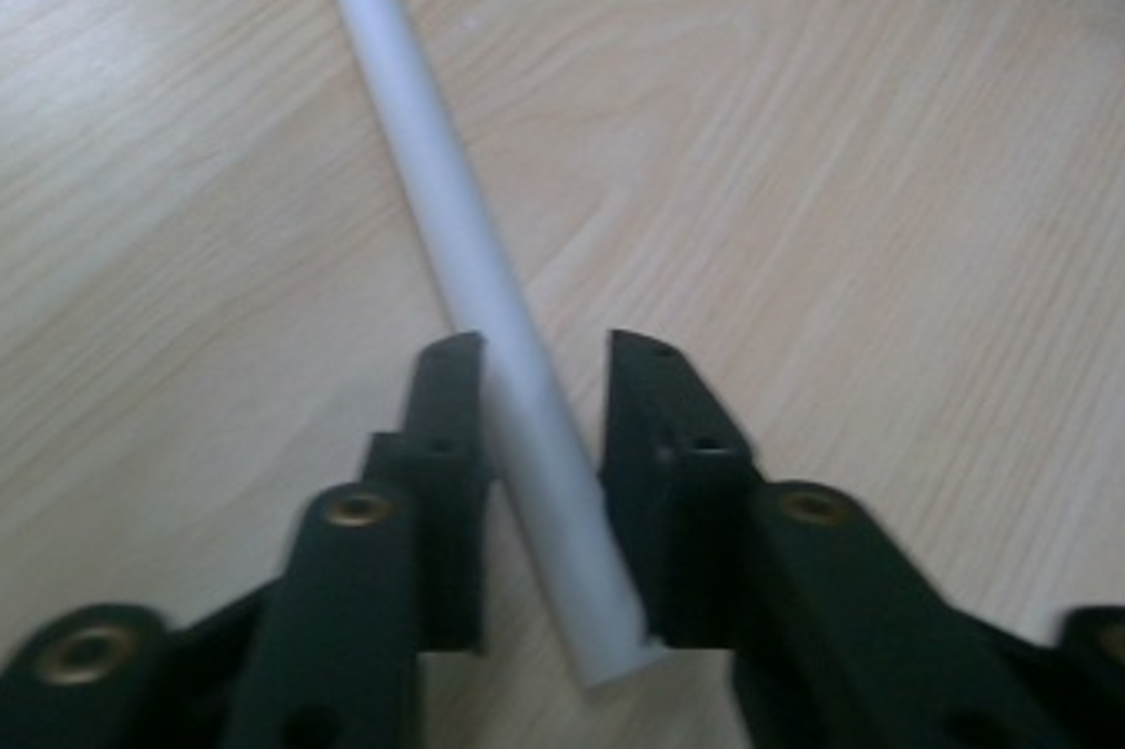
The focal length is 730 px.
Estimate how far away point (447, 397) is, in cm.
8.4
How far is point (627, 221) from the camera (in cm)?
13.4
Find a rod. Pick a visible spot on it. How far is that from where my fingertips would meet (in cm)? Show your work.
Where the fingertips would meet: pixel (538, 397), depth ≈ 11.4 cm
Rod: pixel (470, 264), depth ≈ 12.5 cm
Ahead = object depth − fingertip depth = 12.5 − 11.4 = 1.1 cm
Right of the fingertips ≈ -1.1 cm
Down from the fingertips ≈ -2.2 cm
Distance = √(ahead² + right² + down²) = √(1.1² + (-1.1)² + (-2.2)²) = 2.7 cm
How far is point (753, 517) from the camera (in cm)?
6.9
